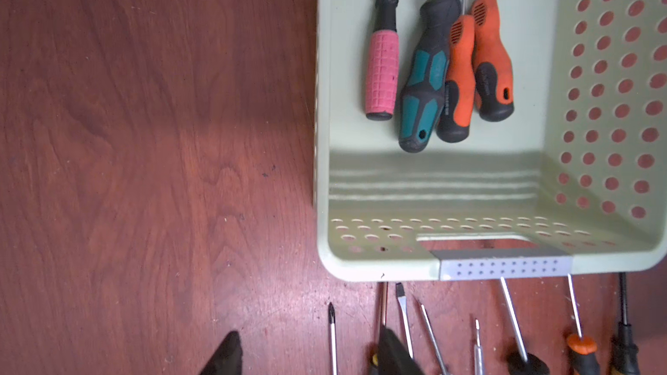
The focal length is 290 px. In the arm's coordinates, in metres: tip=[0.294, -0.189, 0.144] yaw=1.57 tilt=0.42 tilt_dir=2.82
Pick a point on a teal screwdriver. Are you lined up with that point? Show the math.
Teal screwdriver: at (423, 93)
Spot straight below the gripper: (290, 228)
Gap right in the image ≈ 0.089 m
Gap up in the image ≈ 0.091 m
Image right, in the arm's axes = (cos(yaw), sin(yaw)) = (cos(1.57), sin(1.57)) = (0.001, 1.000)
Image up, in the arm's axes = (-sin(yaw), cos(yaw)) = (-1.000, 0.001)
Move = gap right · image right + gap up · image up = 0.089 · (0.001, 1.000) + 0.091 · (-1.000, 0.001) = (-0.091, 0.089) m
Goal = tip + move = (0.294, -0.189) + (-0.091, 0.089) = (0.203, -0.100) m
Length of the move = √((-0.091)² + 0.089²) = 0.127 m
Lined up (within 0.02 m)? 0.127 ≥ 0.02, so no
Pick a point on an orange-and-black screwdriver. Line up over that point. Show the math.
Orange-and-black screwdriver: at (492, 61)
Spot straight below the gripper: (290, 228)
Gap right in the image ≈ 0.145 m
Gap up in the image ≈ 0.115 m
Image right, in the arm's axes = (cos(yaw), sin(yaw)) = (cos(1.57), sin(1.57)) = (0.001, 1.000)
Image up, in the arm's axes = (-sin(yaw), cos(yaw)) = (-1.000, 0.001)
Move = gap right · image right + gap up · image up = 0.145 · (0.001, 1.000) + 0.115 · (-1.000, 0.001) = (-0.115, 0.145) m
Goal = tip + move = (0.294, -0.189) + (-0.115, 0.145) = (0.179, -0.044) m
Length of the move = √((-0.115)² + 0.145²) = 0.185 m
Already lined up (within 0.02 m)? 0.185 ≥ 0.02, so no
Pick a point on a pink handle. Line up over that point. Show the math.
Pink handle: at (383, 63)
Spot straight below the gripper: (290, 228)
Gap right in the image ≈ 0.064 m
Gap up in the image ≈ 0.112 m
Image right, in the arm's axes = (cos(yaw), sin(yaw)) = (cos(1.57), sin(1.57)) = (0.001, 1.000)
Image up, in the arm's axes = (-sin(yaw), cos(yaw)) = (-1.000, 0.001)
Move = gap right · image right + gap up · image up = 0.064 · (0.001, 1.000) + 0.112 · (-1.000, 0.001) = (-0.112, 0.064) m
Goal = tip + move = (0.294, -0.189) + (-0.112, 0.064) = (0.182, -0.125) m
Length of the move = √((-0.112)² + 0.064²) = 0.129 m
Already lined up (within 0.02 m)? 0.129 ≥ 0.02, so no
